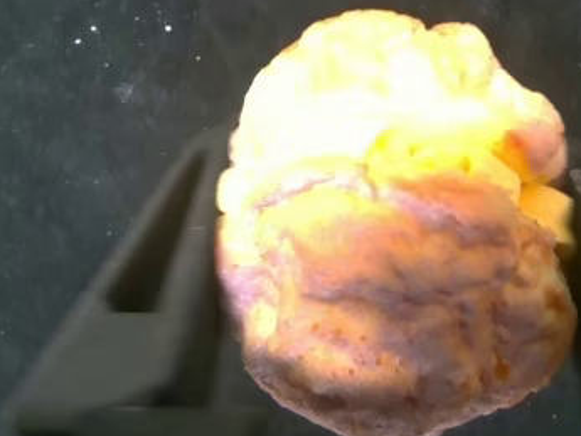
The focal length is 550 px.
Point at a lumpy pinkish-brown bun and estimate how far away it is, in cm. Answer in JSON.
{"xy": [394, 228], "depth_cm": 7.8}
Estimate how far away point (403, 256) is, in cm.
7.7
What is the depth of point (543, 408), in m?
0.15
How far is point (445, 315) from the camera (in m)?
0.08
